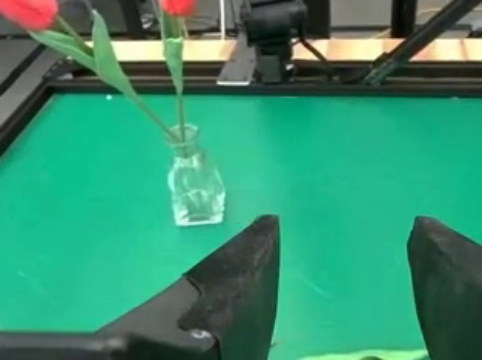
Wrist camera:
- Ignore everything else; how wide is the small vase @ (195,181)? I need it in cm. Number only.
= 5.2
